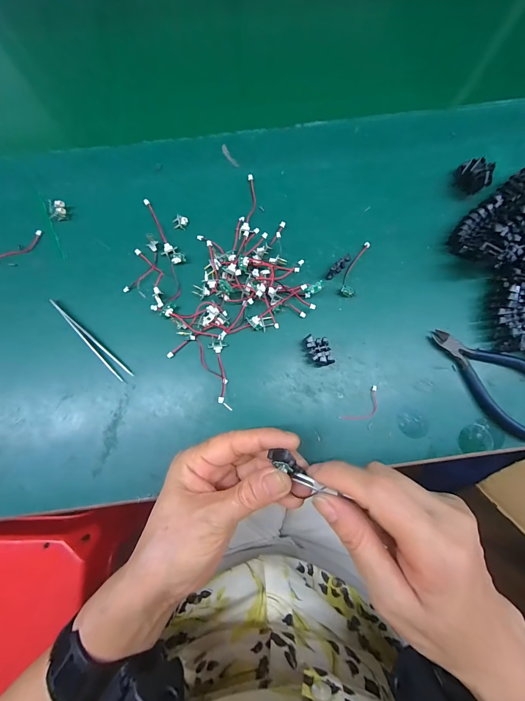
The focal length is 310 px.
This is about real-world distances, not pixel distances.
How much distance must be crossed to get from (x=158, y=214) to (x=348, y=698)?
1.280ft

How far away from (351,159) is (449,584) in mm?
359

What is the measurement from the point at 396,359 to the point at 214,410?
0.172 m

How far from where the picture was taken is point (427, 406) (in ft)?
0.897

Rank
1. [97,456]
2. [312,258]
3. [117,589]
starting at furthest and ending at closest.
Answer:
[312,258] > [97,456] > [117,589]

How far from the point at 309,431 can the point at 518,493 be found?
0.316 m

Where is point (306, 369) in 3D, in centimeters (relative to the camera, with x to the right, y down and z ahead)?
(4.0, 1.7, 27.8)

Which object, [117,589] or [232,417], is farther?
[232,417]

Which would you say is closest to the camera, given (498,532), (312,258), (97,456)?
(97,456)

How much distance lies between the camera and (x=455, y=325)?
0.287 meters

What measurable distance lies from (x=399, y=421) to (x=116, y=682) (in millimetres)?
280

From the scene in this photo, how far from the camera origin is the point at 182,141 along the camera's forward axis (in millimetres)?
325

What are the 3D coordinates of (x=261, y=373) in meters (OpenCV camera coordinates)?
(-0.001, 0.021, 0.278)

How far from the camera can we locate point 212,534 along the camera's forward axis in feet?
0.628

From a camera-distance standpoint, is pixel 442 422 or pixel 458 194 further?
pixel 458 194

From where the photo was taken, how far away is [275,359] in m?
0.280

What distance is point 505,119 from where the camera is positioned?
1.090 feet

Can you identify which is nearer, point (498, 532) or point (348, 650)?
point (348, 650)

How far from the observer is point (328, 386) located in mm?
275

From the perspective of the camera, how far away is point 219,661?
0.257 meters

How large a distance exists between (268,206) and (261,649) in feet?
1.304

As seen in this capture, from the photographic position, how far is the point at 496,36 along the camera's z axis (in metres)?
0.848

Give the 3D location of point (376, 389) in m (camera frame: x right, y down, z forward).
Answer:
(0.101, 0.034, 0.271)
